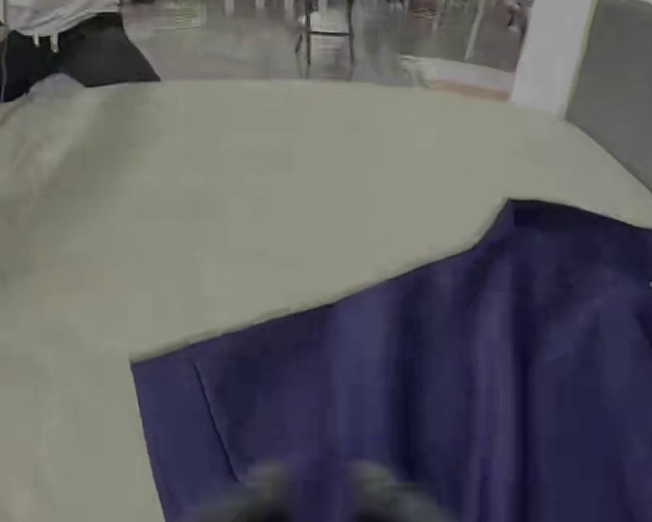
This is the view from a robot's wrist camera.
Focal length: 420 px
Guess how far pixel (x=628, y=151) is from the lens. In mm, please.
778 millimetres.
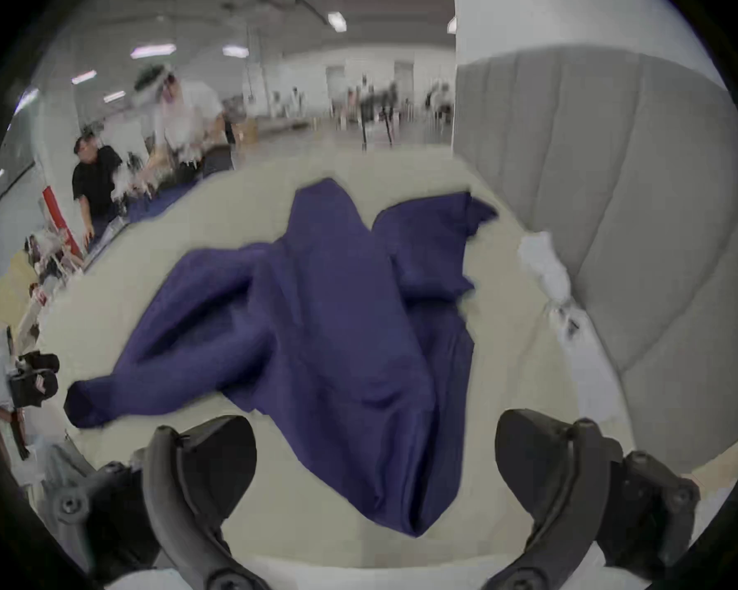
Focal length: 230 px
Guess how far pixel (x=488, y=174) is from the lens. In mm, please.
526 millimetres.
